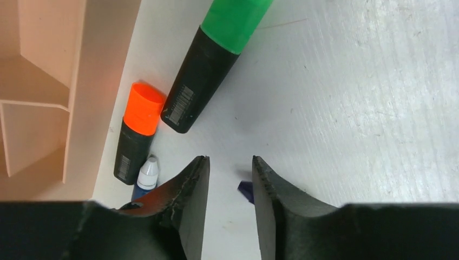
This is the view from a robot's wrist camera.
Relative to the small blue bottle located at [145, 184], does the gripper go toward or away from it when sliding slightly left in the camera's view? toward
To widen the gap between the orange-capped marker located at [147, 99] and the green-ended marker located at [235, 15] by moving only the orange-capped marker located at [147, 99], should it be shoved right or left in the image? left
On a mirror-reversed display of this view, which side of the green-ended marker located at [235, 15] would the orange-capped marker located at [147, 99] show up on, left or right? right
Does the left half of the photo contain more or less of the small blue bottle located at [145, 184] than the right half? more
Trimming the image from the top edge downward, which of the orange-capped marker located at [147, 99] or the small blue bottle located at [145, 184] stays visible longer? the small blue bottle
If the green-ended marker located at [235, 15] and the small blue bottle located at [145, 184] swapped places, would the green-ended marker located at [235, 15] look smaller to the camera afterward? yes
